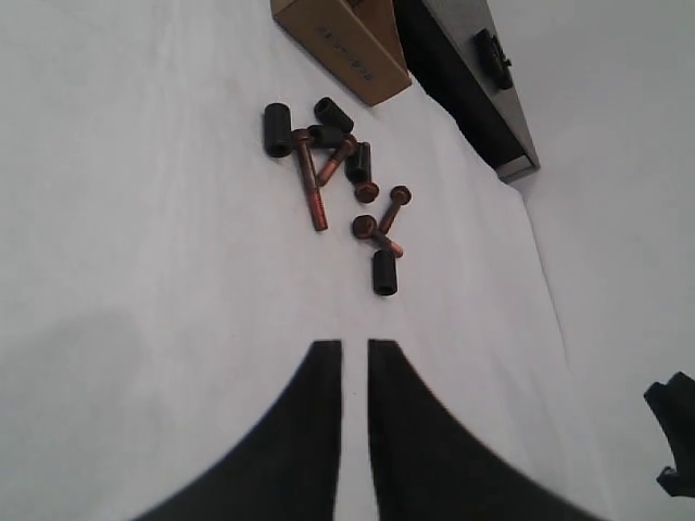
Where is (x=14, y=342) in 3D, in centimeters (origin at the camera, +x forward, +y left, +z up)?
(19.3, 11.9, -3.7)

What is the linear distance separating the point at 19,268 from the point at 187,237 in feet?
0.276

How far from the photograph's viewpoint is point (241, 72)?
36.8cm

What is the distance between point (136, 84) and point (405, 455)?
10.52 inches

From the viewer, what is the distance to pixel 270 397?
282 millimetres

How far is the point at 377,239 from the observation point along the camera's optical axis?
1.402 ft

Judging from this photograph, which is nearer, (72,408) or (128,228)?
(72,408)

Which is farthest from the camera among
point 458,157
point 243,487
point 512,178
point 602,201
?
point 512,178

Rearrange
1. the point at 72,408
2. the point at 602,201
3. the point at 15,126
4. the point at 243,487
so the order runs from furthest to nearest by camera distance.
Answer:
1. the point at 602,201
2. the point at 15,126
3. the point at 72,408
4. the point at 243,487

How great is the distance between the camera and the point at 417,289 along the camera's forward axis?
0.479 meters

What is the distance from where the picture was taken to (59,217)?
8.82 inches

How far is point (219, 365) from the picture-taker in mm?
262

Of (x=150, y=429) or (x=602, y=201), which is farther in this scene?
(x=602, y=201)

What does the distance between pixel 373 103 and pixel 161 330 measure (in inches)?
14.07

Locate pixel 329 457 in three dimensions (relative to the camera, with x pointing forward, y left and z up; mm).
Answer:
(75, 3, -31)

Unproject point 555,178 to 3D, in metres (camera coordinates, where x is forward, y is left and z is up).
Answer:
(0.962, -0.369, 0.105)

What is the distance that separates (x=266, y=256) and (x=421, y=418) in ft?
0.807

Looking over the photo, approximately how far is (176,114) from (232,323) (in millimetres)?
122

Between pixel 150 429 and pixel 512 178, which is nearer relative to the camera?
pixel 150 429

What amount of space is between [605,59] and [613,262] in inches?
15.16

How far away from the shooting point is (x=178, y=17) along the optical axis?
1.094 ft

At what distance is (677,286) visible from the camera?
31.11 inches

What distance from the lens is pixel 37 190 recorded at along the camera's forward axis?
0.726 ft
